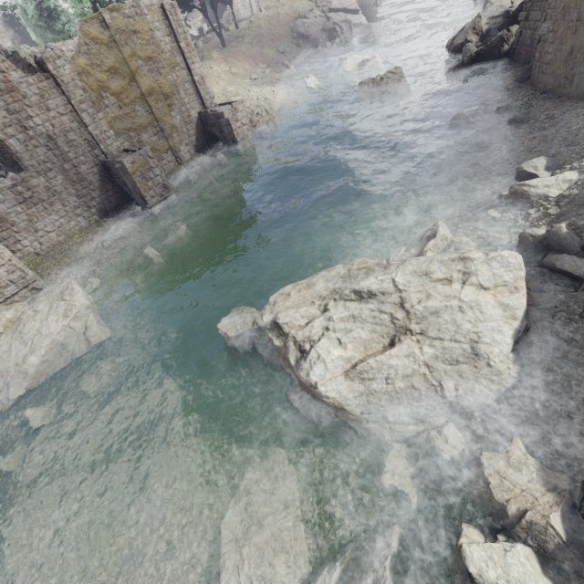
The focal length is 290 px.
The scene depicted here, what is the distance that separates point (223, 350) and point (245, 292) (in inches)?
127

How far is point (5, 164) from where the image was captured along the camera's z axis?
22.8m

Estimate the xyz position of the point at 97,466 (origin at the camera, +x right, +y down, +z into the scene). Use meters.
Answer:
(-6.58, 5.90, 9.86)

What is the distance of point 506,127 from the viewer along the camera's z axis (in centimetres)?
1463

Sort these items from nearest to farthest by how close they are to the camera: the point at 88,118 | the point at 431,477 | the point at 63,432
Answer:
the point at 431,477 < the point at 63,432 < the point at 88,118

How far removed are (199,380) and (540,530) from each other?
33.0 ft

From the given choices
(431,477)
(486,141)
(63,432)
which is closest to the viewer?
(431,477)

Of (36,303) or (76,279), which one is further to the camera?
(76,279)

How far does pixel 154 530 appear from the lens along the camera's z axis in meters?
8.20

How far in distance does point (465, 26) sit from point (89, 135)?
98.3 feet

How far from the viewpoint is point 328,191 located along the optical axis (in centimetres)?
1850

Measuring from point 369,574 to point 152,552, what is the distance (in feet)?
19.3

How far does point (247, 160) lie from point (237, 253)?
11.2 metres

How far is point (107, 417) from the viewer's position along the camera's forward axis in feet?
36.2

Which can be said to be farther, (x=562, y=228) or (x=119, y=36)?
(x=119, y=36)

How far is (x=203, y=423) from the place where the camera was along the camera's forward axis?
396 inches

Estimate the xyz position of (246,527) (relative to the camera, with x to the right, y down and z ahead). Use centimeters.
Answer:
(-114, 598, 740)

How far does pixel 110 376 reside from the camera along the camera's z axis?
12281 mm

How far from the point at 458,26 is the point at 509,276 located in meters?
36.5

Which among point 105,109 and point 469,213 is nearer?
point 469,213

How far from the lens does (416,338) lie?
7.35m

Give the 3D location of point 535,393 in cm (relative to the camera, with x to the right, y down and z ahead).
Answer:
(559, 234, 671)

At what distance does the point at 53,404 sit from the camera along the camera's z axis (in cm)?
1173
